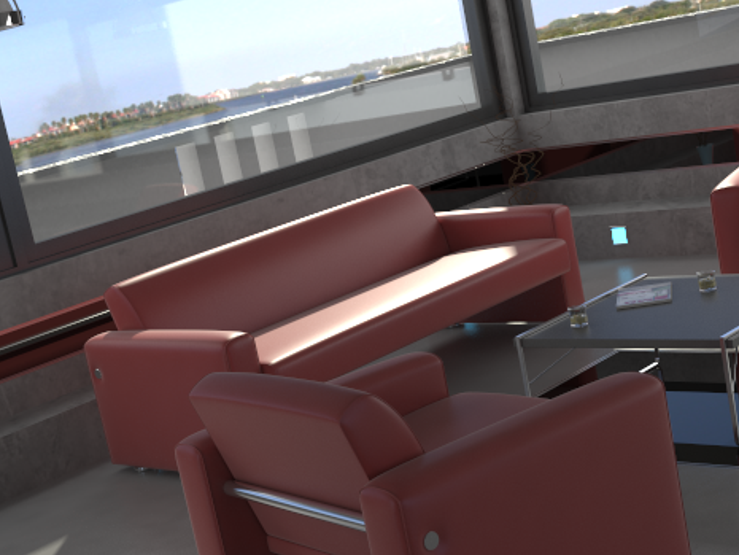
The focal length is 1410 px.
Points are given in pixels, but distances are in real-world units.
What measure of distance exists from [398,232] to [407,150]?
1.57 meters

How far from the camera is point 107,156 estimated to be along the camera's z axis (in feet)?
25.1

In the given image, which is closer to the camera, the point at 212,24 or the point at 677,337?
the point at 677,337

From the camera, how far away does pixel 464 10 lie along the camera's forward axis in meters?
9.95

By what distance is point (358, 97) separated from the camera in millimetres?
9139

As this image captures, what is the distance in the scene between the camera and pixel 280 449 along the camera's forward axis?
13.3ft

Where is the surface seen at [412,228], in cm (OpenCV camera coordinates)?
(23, -27, 795)

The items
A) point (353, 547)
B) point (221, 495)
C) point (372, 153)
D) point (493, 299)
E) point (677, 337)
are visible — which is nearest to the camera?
point (353, 547)

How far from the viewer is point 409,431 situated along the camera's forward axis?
383cm

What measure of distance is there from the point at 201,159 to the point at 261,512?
13.2 feet

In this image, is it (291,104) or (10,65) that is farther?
(291,104)

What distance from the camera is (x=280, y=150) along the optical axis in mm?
8612

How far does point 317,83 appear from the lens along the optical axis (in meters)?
8.87

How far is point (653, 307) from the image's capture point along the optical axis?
6.03 m

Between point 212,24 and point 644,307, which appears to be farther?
point 212,24

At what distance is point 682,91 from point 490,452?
19.8 ft

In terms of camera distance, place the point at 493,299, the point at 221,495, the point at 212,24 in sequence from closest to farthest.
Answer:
the point at 221,495 → the point at 493,299 → the point at 212,24

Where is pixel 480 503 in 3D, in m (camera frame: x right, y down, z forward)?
(0.29, 0.60, 3.73)

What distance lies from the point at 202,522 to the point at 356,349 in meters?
2.04

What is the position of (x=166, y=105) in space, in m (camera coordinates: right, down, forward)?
(-1.15, -0.97, 7.96)

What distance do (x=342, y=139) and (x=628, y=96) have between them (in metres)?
2.00

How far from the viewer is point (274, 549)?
4.49 m

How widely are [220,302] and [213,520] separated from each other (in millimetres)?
2566
